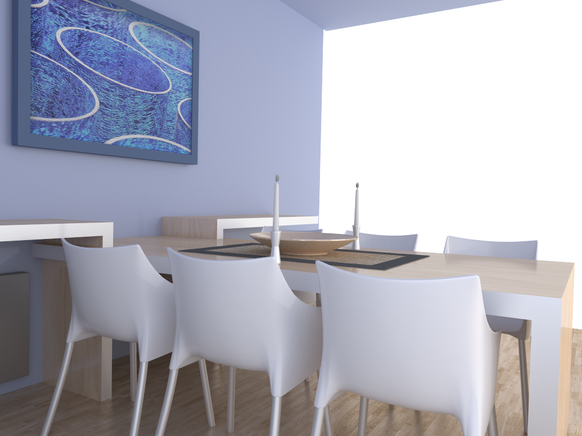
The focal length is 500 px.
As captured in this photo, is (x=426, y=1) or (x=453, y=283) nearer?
(x=453, y=283)

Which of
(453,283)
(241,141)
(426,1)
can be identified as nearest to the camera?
(453,283)

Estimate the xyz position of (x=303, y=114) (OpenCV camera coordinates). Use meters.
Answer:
(0.12, -0.98, 4.79)

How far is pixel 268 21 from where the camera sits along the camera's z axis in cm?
424

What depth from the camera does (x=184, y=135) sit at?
333 centimetres

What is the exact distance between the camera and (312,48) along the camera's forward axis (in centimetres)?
491

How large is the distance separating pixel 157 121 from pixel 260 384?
1684 mm

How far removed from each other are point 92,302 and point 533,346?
1490 millimetres

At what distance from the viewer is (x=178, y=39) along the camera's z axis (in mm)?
3250

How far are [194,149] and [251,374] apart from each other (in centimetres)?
154

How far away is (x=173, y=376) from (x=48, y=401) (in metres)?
1.00

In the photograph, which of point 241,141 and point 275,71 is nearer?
point 241,141

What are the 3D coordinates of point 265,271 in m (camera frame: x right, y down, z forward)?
(-0.08, 0.16, 1.50)

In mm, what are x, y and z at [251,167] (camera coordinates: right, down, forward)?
(-322, -414, 4104)

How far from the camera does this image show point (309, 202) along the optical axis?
4955 millimetres

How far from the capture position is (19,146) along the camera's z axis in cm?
245

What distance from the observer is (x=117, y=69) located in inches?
112

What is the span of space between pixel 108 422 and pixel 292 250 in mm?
1072

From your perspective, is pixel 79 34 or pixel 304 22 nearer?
pixel 79 34

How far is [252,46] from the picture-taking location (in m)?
4.06

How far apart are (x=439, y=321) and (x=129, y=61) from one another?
243 centimetres

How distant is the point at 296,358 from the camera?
160 cm

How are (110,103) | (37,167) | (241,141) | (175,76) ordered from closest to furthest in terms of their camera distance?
(37,167)
(110,103)
(175,76)
(241,141)
